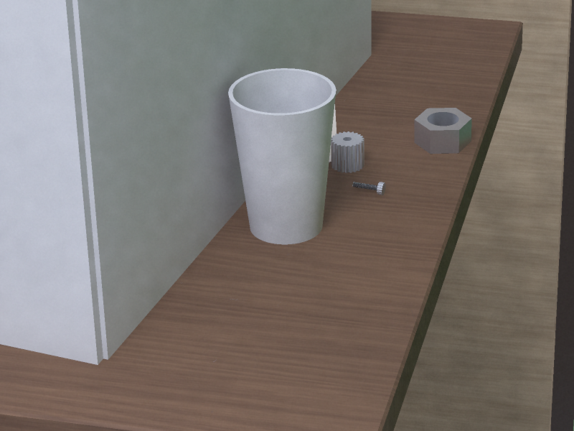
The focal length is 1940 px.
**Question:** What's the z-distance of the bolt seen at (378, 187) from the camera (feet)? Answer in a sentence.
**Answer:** It's about 4.7 feet away.

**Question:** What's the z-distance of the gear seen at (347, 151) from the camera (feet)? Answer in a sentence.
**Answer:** It's about 4.8 feet away.

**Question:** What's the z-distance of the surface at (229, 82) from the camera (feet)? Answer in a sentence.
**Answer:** It's about 4.5 feet away.

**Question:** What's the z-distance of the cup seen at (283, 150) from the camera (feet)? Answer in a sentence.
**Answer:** It's about 4.4 feet away.

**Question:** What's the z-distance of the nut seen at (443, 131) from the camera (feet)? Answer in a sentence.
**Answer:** It's about 4.9 feet away.

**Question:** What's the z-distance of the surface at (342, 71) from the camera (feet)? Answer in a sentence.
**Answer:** It's about 5.2 feet away.

